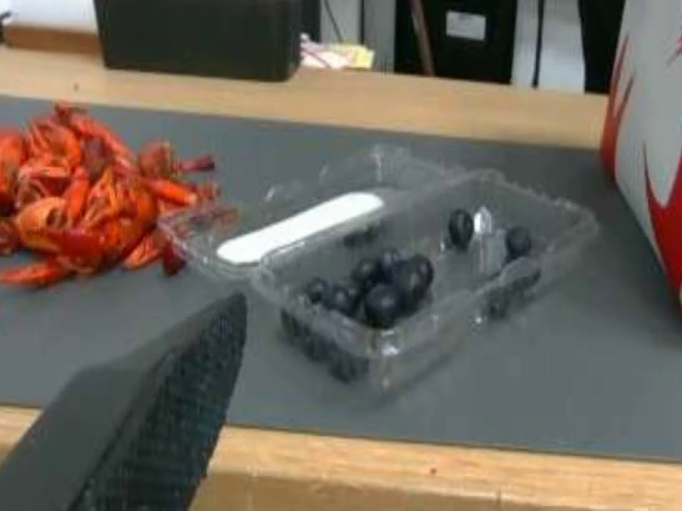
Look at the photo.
Prompt: Estimate depth: the point at x=454, y=313. A rough figure will do. Tell me briefly.
Response: 293 mm or so.

Prompt: the camera and the point at x=446, y=131 more than 830 mm apart?
Response: no

Prompt: Which would the camera see as farther away: the point at x=424, y=431 or the point at x=489, y=327? Tell me briefly.
Response: The point at x=489, y=327 is farther.

Prompt: Report the depth value at the point at x=633, y=100. A rough figure will do. Tell me briefly.
Response: 418 mm.

Prompt: Compared with the point at x=112, y=176, is the point at x=521, y=15 farther from the camera?
Response: yes

Prompt: how far away is the point at x=633, y=100 from the point at x=454, y=313
A rough figure will do. Tell me briefly.
Response: Approximately 229 mm.

